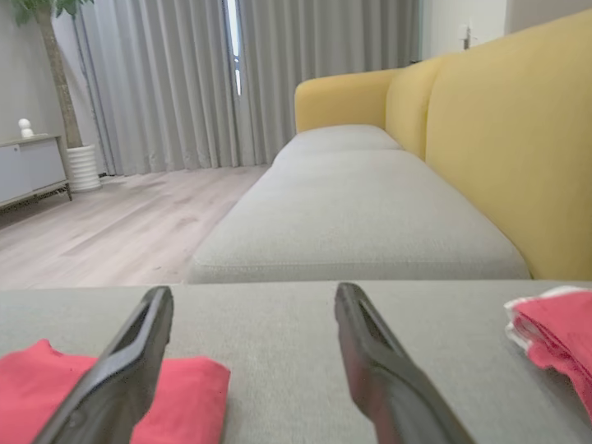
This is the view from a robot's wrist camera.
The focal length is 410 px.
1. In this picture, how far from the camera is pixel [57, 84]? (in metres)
3.08m
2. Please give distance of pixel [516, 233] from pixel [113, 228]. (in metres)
1.97m
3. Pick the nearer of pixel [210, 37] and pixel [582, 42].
pixel [582, 42]
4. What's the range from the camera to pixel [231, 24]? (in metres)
3.56m
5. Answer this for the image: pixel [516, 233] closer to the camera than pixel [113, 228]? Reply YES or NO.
YES
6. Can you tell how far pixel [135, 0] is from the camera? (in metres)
3.57m
